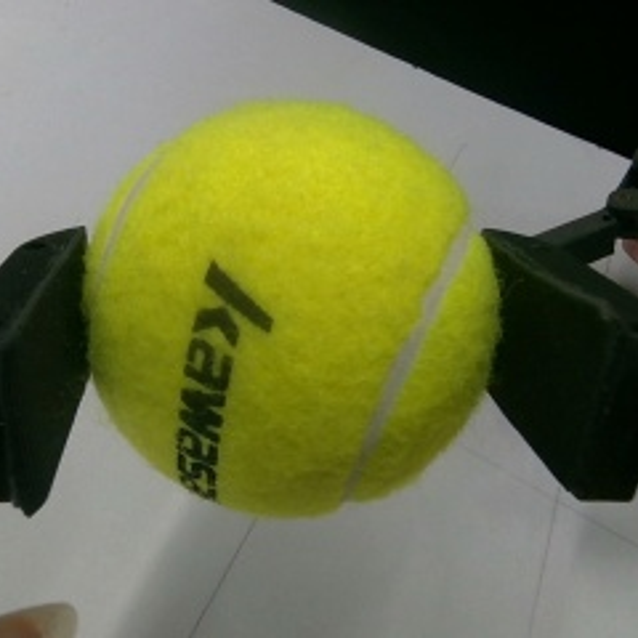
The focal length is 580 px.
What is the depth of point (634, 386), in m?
0.076
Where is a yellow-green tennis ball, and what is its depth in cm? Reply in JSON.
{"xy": [293, 291], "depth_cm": 7.6}
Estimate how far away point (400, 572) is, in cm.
18.6
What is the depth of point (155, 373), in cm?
8.6
